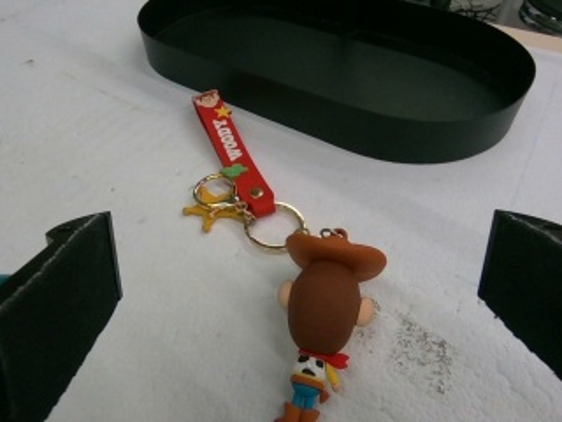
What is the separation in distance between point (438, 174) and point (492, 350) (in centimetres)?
9.9

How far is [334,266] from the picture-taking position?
0.145 m

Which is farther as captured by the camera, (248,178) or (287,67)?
(287,67)

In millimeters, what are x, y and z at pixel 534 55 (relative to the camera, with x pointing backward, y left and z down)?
(-311, -200, -123)

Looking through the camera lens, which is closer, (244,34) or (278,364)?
(278,364)

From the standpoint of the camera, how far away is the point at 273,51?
1.028 feet

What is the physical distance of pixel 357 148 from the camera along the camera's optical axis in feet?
0.742

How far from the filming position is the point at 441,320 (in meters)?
0.158

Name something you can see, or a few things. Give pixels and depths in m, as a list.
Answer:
- tray (413, 141): 0.212 m

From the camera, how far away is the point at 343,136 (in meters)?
0.226

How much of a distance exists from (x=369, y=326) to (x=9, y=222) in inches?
7.29

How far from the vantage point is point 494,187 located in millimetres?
211

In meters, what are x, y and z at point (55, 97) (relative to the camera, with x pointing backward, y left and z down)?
(-0.270, 0.166, -0.084)

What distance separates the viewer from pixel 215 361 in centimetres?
14.5

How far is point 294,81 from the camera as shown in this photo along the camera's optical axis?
11.13 inches

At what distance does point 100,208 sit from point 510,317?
0.607 feet

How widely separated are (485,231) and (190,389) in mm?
153

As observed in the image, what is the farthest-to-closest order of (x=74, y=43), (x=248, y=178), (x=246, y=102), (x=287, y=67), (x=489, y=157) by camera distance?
(x=74, y=43)
(x=287, y=67)
(x=246, y=102)
(x=489, y=157)
(x=248, y=178)
